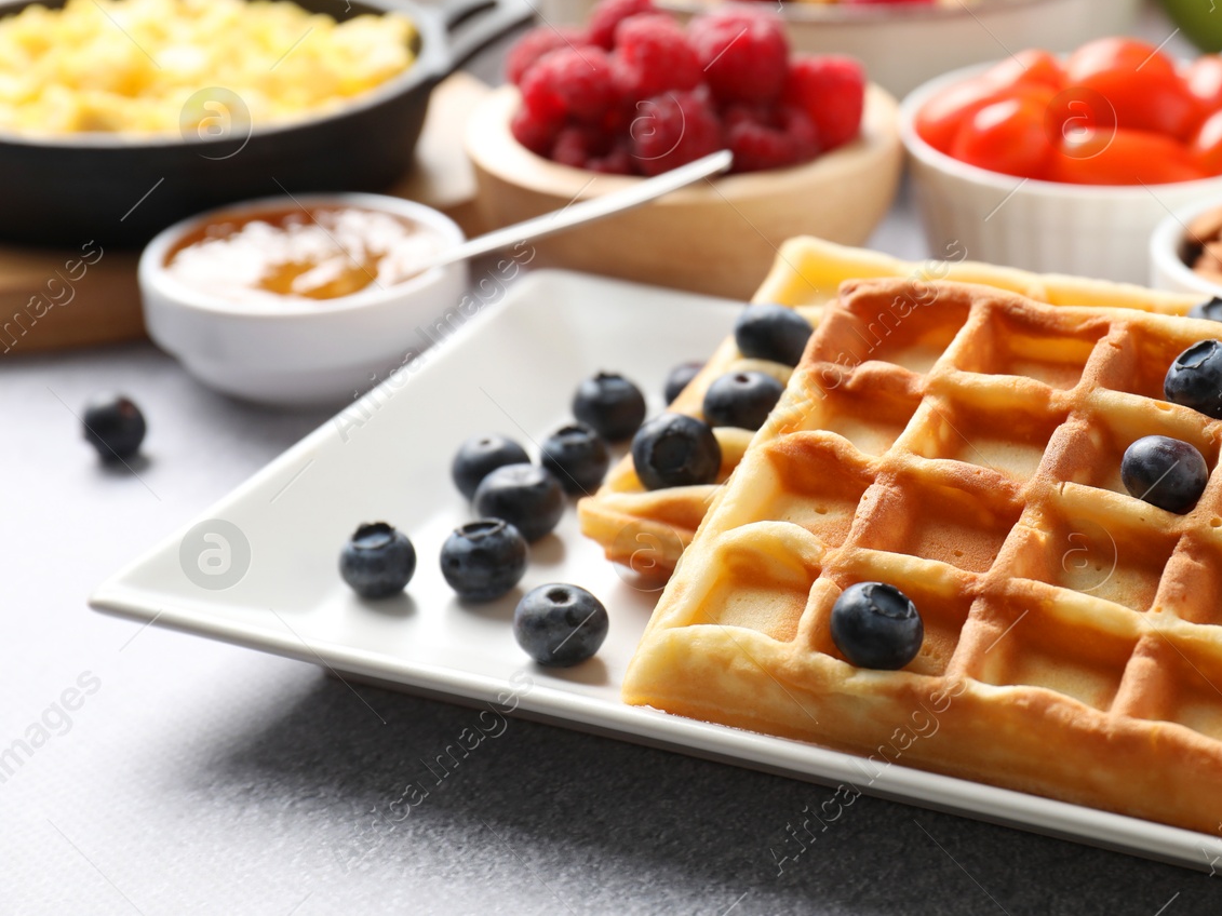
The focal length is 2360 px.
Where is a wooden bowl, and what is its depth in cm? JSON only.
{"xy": [688, 216], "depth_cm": 53.3}
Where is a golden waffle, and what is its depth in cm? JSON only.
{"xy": [827, 270], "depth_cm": 49.7}
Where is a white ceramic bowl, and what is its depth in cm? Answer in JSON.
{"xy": [890, 30], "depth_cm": 60.6}
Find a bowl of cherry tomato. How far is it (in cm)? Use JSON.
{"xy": [1091, 152], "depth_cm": 54.3}
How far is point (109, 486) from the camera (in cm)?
50.6
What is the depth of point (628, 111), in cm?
54.4
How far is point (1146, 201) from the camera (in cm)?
53.3
